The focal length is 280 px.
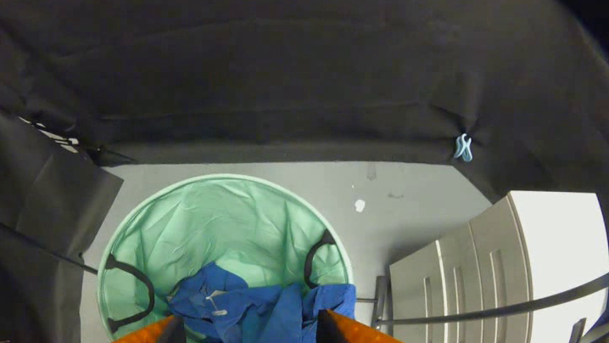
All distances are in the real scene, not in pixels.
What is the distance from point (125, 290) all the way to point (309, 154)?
0.892 metres

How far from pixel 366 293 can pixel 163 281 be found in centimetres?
64.9

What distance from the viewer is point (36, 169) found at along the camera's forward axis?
0.577 meters

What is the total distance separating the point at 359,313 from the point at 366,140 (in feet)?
2.420

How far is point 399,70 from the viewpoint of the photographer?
782mm

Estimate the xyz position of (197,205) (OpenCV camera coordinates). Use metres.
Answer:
(-0.207, 0.074, 0.496)

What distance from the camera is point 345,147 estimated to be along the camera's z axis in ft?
3.621

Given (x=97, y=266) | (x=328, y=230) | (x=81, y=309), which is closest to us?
(x=328, y=230)

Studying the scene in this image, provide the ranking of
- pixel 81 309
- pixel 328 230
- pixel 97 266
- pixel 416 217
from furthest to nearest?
pixel 416 217 → pixel 97 266 → pixel 81 309 → pixel 328 230

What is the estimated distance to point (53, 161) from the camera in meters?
0.649

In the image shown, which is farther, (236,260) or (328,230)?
(236,260)

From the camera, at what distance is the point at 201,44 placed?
589 millimetres

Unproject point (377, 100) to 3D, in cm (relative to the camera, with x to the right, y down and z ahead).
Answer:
(26.1, -27.8, 89.6)

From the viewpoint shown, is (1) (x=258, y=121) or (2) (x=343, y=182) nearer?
(1) (x=258, y=121)

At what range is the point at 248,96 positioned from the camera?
2.614ft

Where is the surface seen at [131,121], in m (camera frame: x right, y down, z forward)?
(-0.557, -0.210, 0.766)

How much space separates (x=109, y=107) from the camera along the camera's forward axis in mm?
674

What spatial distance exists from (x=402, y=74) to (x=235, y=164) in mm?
759

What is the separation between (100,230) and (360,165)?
1152 millimetres

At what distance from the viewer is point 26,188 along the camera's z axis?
0.538 m

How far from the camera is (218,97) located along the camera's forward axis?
774 mm

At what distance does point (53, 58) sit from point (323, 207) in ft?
3.473

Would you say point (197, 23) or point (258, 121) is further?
point (258, 121)
